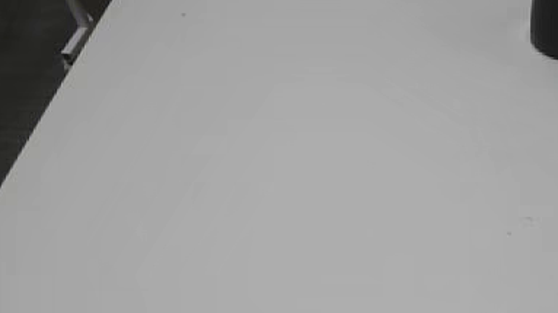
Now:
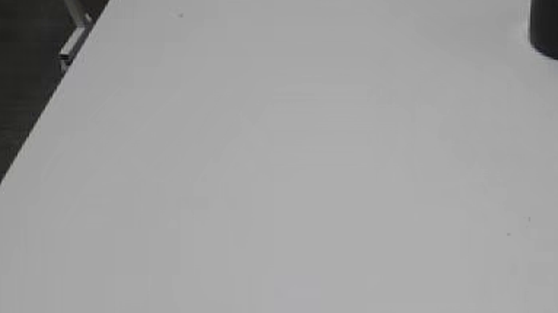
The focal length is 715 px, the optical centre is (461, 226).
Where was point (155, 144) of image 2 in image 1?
[156, 144]
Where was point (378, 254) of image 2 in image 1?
[379, 253]
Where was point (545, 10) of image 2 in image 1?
[546, 11]
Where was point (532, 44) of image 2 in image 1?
[533, 44]
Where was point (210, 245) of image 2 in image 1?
[212, 244]
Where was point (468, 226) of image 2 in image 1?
[469, 225]
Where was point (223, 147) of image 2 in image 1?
[225, 147]
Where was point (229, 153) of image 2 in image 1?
[230, 153]
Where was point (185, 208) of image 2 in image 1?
[187, 208]
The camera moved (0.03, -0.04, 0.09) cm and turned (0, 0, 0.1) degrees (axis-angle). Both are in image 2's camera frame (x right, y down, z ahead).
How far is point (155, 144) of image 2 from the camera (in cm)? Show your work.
In image 1: (156, 144)
Lens distortion: small
With the camera's turn undone = (156, 144) rotated by (0, 0, -0.1) degrees = (156, 145)
Parallax in x = 156 - 155 = 1 px, too small to triangulate
Depth by eye ~ 46.5 cm
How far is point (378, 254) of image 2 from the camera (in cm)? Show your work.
In image 1: (379, 253)
Lens distortion: small
With the camera's turn undone = (379, 253) rotated by (0, 0, -0.1) degrees = (379, 253)
Parallax in x = 379 - 378 = 1 px, too small to triangulate
Depth by eye ~ 41.5 cm
